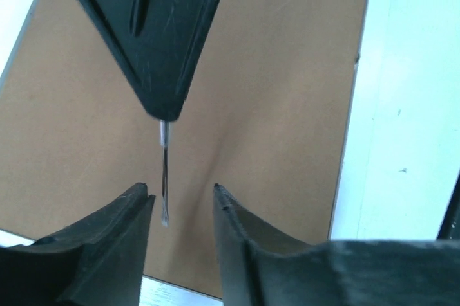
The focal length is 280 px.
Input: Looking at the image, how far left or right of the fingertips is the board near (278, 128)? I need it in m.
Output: Right by 0.076m.
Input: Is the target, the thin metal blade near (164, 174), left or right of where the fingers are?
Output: Left.
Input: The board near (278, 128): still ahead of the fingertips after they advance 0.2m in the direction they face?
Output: No.
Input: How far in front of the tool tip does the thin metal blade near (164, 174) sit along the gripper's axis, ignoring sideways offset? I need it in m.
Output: 0.050m.
